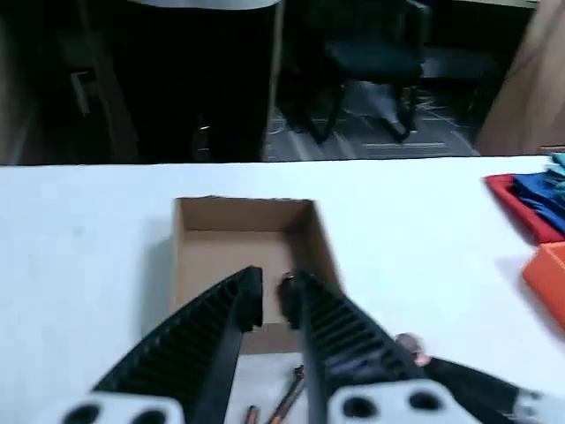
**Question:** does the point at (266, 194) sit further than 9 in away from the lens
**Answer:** yes

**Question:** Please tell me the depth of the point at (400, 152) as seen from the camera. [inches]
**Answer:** ~67.8 in

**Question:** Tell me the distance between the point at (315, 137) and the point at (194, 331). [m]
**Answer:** ~1.667 m

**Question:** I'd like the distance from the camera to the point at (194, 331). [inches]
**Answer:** ~3.9 in

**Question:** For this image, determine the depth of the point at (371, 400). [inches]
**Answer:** ~2.8 in

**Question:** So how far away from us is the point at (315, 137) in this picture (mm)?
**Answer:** ~1720 mm

